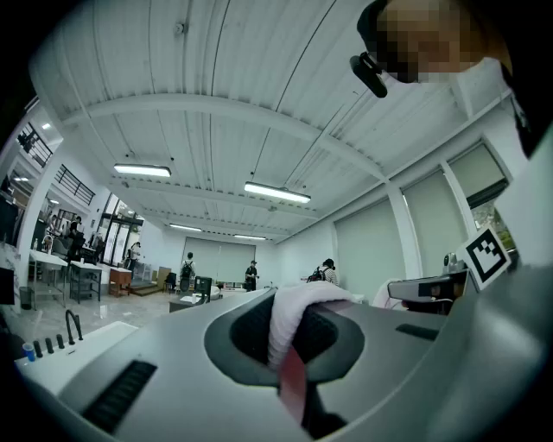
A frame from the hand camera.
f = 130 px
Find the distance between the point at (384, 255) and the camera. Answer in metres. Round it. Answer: 1.96 metres
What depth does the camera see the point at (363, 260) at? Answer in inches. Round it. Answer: 93 inches
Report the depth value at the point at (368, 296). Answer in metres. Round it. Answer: 2.03 metres
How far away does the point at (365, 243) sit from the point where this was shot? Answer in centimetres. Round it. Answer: 237 centimetres
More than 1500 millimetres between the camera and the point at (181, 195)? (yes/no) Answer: yes
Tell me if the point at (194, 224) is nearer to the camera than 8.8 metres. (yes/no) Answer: yes
